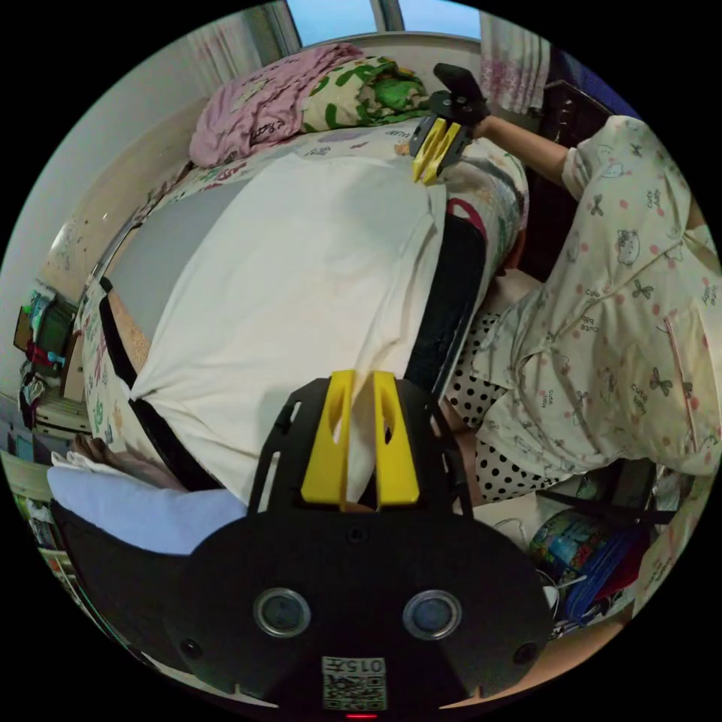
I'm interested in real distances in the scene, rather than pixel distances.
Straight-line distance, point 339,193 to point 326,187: 5 centimeters.
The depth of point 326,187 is 33 centimeters.
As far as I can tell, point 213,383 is 24 centimeters from the camera.
